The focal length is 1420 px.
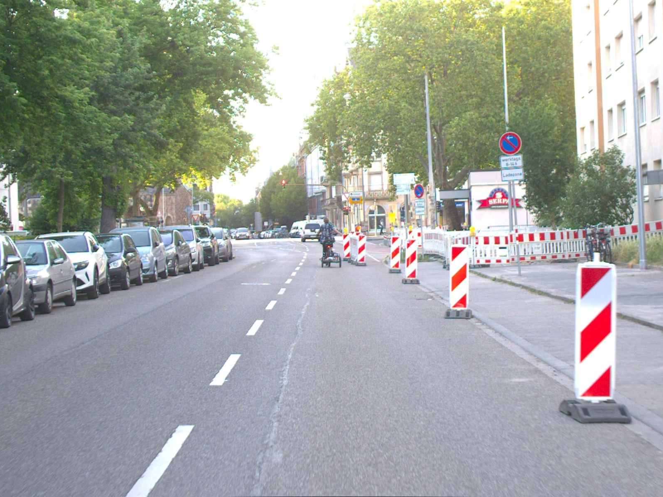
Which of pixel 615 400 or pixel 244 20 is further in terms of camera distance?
pixel 244 20

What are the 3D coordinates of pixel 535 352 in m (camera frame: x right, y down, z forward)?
(2.48, 1.26, 17.30)

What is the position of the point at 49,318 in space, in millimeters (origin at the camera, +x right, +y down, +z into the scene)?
(-4965, 1219, 24994)

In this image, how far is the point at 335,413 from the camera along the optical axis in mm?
11672

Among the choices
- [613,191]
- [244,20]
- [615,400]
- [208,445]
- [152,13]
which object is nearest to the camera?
[208,445]

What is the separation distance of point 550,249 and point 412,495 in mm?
38013

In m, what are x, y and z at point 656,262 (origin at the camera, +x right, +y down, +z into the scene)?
(8.32, 0.36, 36.28)

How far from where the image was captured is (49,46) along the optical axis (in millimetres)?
39062

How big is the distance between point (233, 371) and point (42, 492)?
267 inches

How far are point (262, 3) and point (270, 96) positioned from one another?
20.6 ft

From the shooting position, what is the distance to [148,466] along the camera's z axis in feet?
29.9

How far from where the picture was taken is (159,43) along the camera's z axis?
5903cm

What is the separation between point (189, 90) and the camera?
205 ft

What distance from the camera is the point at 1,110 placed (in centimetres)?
3875

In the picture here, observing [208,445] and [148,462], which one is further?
[208,445]

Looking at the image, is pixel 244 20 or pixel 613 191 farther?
pixel 244 20

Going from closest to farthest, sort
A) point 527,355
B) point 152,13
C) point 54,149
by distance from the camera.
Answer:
point 527,355
point 54,149
point 152,13

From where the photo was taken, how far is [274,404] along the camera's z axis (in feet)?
40.3

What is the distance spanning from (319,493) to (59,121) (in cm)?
3669

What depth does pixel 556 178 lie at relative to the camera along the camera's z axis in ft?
197

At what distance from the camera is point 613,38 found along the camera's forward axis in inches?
2570

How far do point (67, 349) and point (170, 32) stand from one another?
4368cm

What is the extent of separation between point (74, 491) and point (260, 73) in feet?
177
